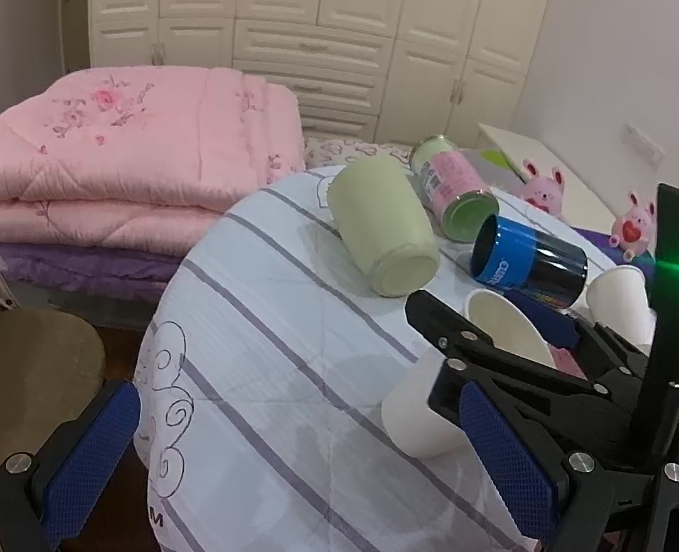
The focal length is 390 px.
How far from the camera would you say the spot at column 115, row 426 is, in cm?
Somewhere near 8.6 centimeters.
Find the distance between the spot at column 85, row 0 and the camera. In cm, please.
About 204.6 centimeters.
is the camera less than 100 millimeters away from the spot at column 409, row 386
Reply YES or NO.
NO.
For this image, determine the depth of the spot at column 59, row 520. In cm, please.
5.3 centimeters or so.
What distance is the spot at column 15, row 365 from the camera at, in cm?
Around 44.4 centimeters.
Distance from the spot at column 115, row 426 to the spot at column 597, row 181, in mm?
Roughly 1762 millimeters.
